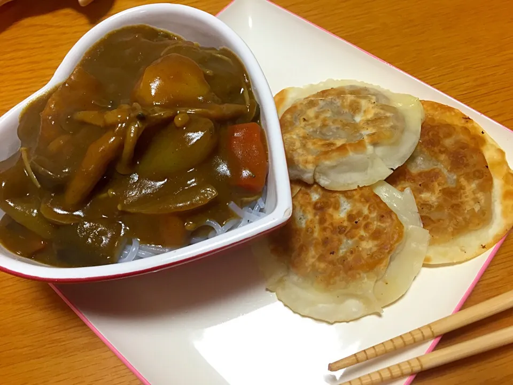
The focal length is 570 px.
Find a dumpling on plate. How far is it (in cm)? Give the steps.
Location: (344, 251)
Endpoints: (264, 276), (420, 226)
Apparent size = sqrt((420 - 264)^2 + (276 - 226)^2) = 164 px
Physical size: about 8.8 cm
Depth = focal length * physical size / apparent size = 570 * 8.8 / 164 = 30.6 cm
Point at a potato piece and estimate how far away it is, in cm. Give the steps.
Location: (171, 83)
Endpoints: (134, 89), (204, 77)
Apparent size = sqrt((204 - 134)^2 + (89 - 77)^2) = 71 px
Physical size: about 3.2 cm
Depth = focal length * physical size / apparent size = 570 * 3.2 / 71 = 25.7 cm
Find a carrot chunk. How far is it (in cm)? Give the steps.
Location: (247, 156)
Endpoints: (242, 124), (251, 191)
Apparent size = sqrt((251 - 242)^2 + (191 - 124)^2) = 68 px
Physical size: about 3.1 cm
Depth = focal length * physical size / apparent size = 570 * 3.1 / 68 = 26.0 cm
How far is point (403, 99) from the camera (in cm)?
32.4
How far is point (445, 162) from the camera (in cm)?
32.1
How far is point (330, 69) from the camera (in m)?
0.347
